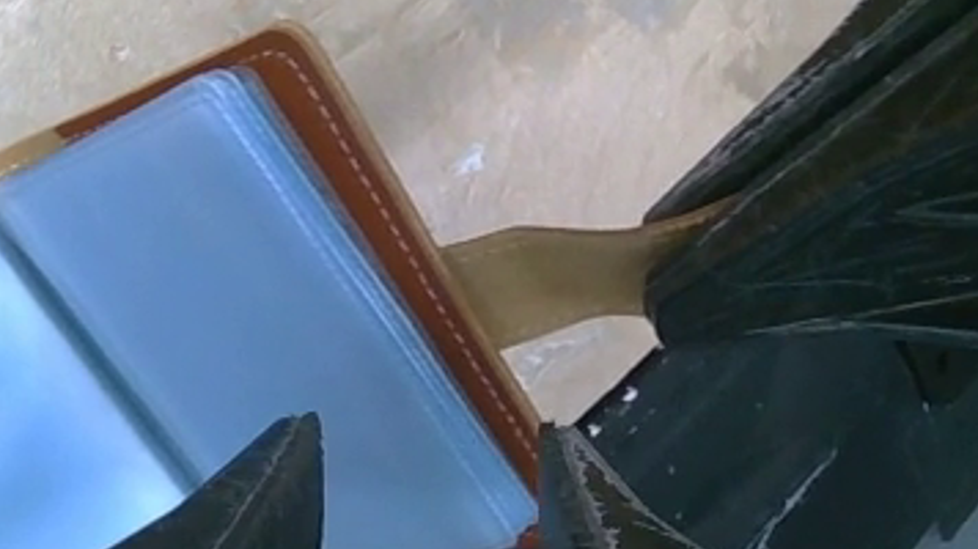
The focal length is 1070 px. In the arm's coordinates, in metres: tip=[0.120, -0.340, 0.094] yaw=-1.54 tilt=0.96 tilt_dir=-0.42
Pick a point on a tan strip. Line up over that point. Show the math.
Tan strip: pixel (531, 284)
Spot straight below the gripper: (340, 416)
Gap right in the picture ≈ 0.020 m
Gap up in the picture ≈ 0.021 m
Picture right, in the arm's axes = (cos(yaw), sin(yaw)) = (cos(-1.54), sin(-1.54)) = (0.031, -1.000)
Picture up, in the arm's axes = (-sin(yaw), cos(yaw)) = (1.000, 0.031)
Move = gap right × picture right + gap up × picture up = 0.020 × (0.031, -1.000) + 0.021 × (1.000, 0.031) = (0.022, -0.019) m
Target = tip + move = (0.120, -0.340) + (0.022, -0.019) = (0.142, -0.359) m
Distance to move = √(0.022² + (-0.019)²) = 0.029 m
Lined up already (within 0.02 m)? 0.029 ≥ 0.02, so no
